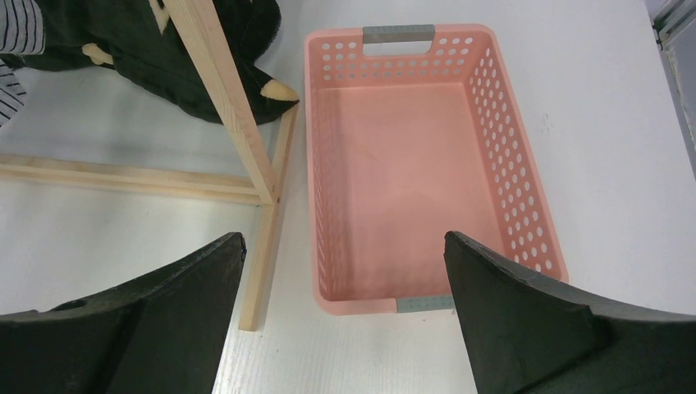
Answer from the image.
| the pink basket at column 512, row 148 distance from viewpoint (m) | 0.356 |
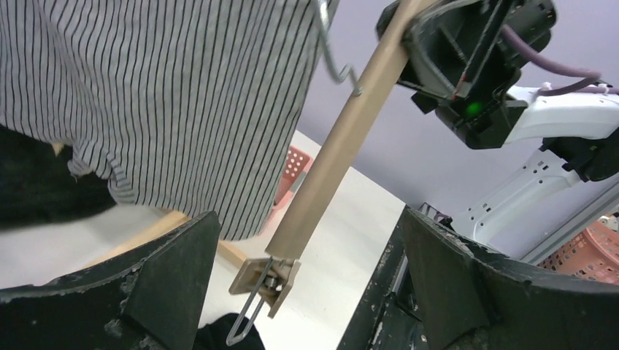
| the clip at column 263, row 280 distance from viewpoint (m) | 0.165 |
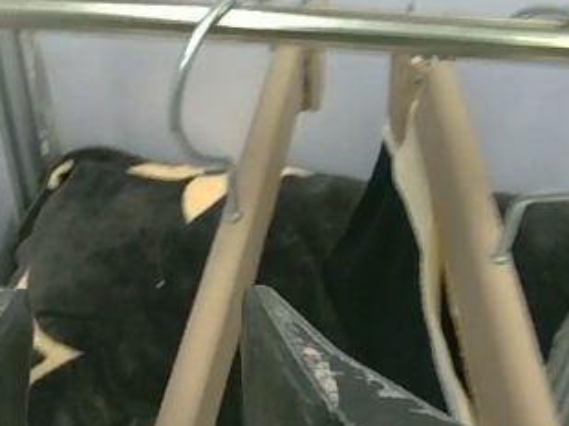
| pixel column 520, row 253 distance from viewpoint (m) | 0.643 |
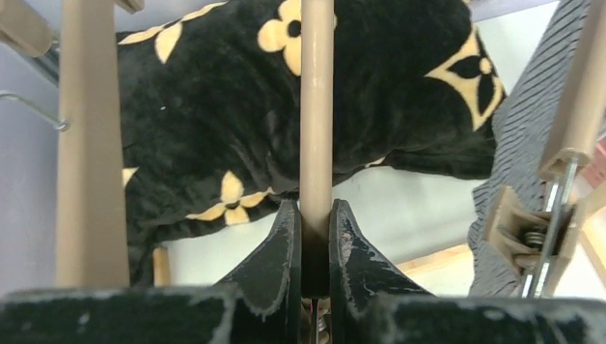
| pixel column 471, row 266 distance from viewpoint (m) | 0.570 |
